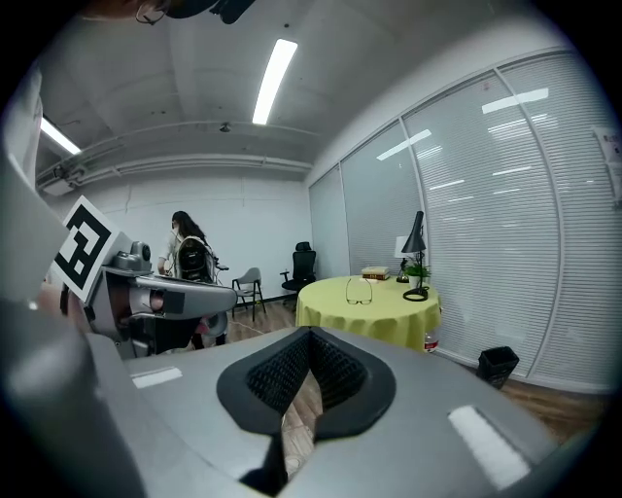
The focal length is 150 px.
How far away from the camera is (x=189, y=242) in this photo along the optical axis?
3.573 ft

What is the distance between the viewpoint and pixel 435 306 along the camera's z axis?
0.612 m

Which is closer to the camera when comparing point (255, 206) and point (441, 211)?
point (441, 211)

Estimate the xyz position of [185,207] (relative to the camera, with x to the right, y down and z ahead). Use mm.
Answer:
(-2358, -815, 2171)

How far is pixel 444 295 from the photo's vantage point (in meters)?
0.974

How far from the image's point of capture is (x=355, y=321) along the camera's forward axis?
0.604 meters

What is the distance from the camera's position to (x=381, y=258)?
1.599 meters

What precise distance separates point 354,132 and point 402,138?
838mm

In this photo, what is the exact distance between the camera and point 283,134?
2.454m

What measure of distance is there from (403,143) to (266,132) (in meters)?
2.413

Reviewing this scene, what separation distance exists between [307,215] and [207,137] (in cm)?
265.5

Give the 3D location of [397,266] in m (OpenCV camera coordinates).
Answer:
(0.908, 0.165, 1.407)

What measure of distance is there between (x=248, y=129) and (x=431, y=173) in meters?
2.903

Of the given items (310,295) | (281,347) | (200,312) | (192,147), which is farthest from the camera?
(192,147)

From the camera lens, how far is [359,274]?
1947mm

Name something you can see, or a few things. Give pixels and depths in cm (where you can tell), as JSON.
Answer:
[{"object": "backpack", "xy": [191, 259], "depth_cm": 109.5}, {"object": "glasses", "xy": [359, 291]}]

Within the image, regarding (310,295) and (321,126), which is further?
(321,126)

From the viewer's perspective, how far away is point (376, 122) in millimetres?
1357
